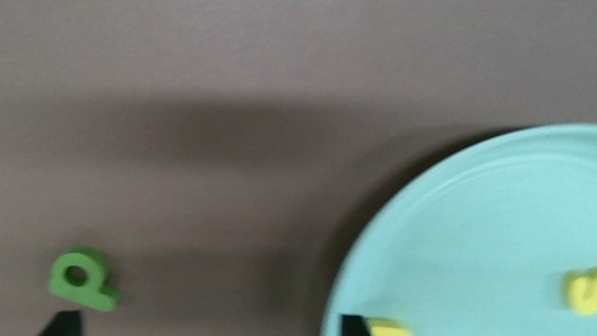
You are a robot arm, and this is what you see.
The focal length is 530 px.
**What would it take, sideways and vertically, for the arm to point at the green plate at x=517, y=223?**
5.3 in to the right and 0.6 in up

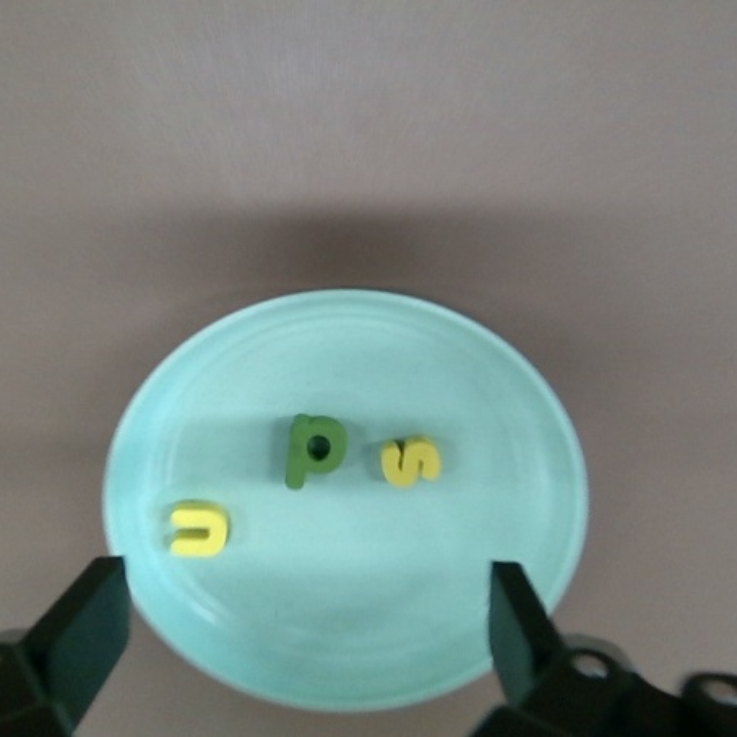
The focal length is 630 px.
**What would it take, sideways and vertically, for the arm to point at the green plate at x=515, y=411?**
3.0 in to the right and 0.9 in up

